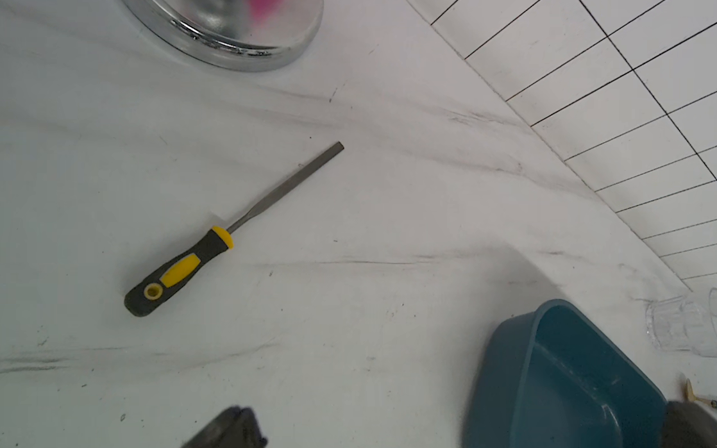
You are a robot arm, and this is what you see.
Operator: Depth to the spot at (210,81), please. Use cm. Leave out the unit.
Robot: 32.0
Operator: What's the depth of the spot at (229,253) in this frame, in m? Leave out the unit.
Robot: 0.302
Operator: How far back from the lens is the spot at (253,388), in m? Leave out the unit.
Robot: 0.294
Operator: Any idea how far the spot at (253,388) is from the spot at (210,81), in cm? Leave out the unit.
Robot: 19.4
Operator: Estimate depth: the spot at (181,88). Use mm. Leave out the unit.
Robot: 309
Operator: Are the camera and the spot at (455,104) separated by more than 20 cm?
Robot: yes
